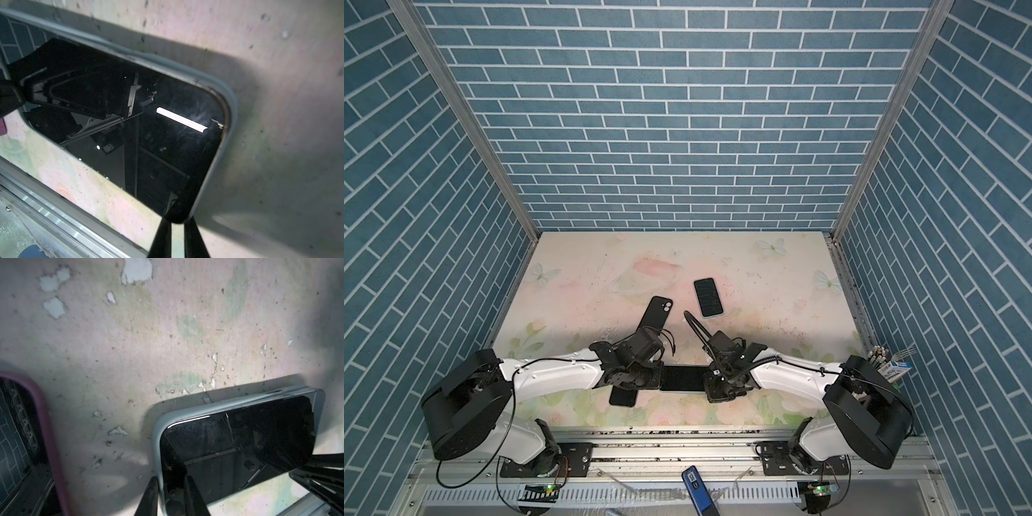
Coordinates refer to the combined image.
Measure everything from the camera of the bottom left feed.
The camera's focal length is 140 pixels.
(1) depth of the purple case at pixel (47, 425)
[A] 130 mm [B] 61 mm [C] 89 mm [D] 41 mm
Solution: B
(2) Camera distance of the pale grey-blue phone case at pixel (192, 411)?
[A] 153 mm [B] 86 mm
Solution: B
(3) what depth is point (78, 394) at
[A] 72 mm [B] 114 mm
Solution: A
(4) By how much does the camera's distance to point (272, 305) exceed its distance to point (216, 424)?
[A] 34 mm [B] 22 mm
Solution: B
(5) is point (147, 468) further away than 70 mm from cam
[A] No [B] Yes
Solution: B
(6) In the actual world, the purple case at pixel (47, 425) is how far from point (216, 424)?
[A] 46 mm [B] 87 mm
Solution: B
